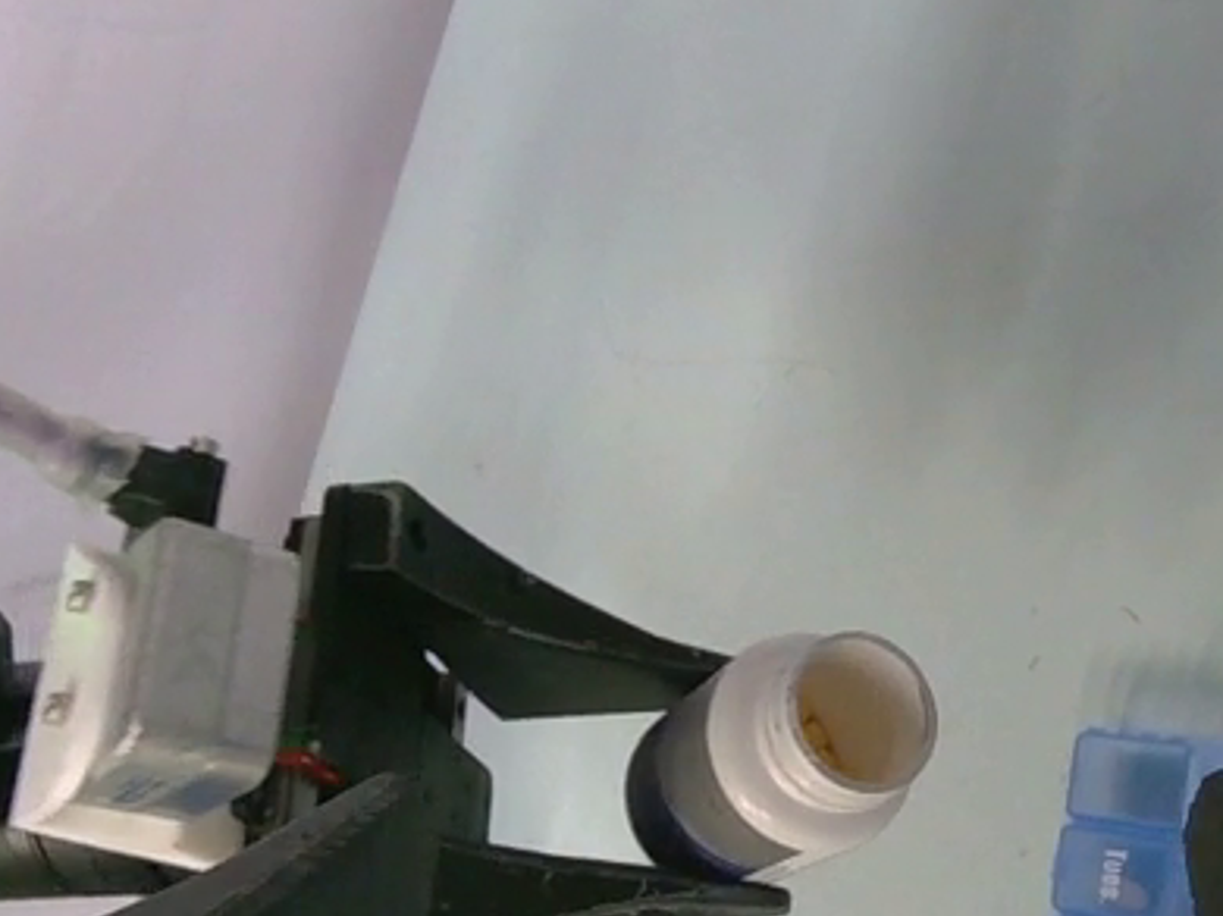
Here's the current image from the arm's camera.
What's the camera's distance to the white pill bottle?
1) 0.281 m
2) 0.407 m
1

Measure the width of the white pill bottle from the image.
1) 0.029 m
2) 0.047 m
2

